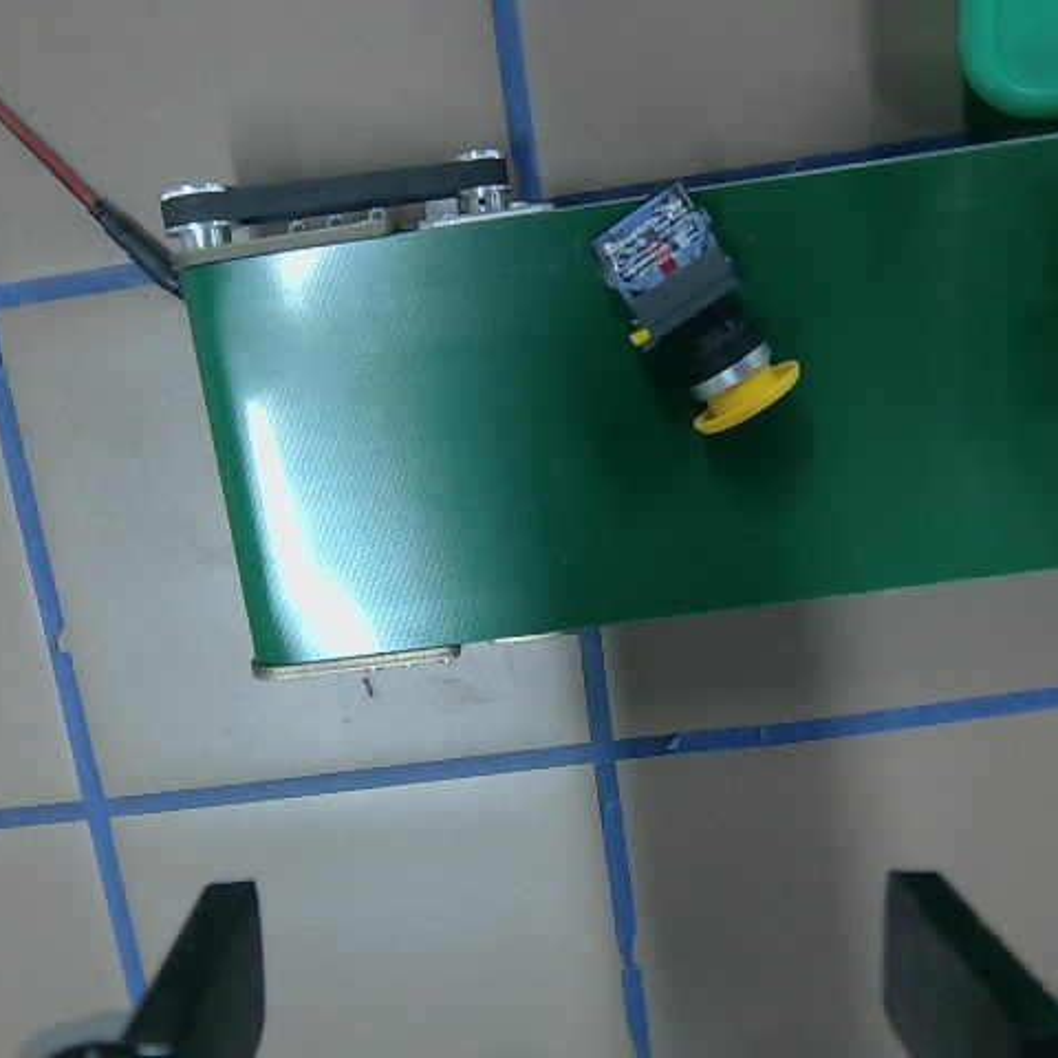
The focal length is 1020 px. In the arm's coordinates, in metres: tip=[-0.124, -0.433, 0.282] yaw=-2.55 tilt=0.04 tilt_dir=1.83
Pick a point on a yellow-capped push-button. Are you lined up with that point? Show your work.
Yellow-capped push-button: at (695, 309)
Where the gripper would land: (530, 597)
Error right in the picture ≈ 0.054 m
Error up in the picture ≈ 0.101 m
Picture right, in the arm's axes = (cos(yaw), sin(yaw)) = (cos(-2.55), sin(-2.55)) = (-0.830, -0.558)
Picture up, in the arm's axes = (-sin(yaw), cos(yaw)) = (0.558, -0.830)
Move = error right × picture right + error up × picture up = 0.054 × (-0.830, -0.558) + 0.101 × (0.558, -0.830) = (0.012, -0.114) m
Target = tip + move = (-0.124, -0.433) + (0.012, -0.114) = (-0.112, -0.547) m
Length of the move = √(0.012² + (-0.114)²) = 0.115 m
Lined up (within 0.02 m)? 0.115 ≥ 0.02, so no
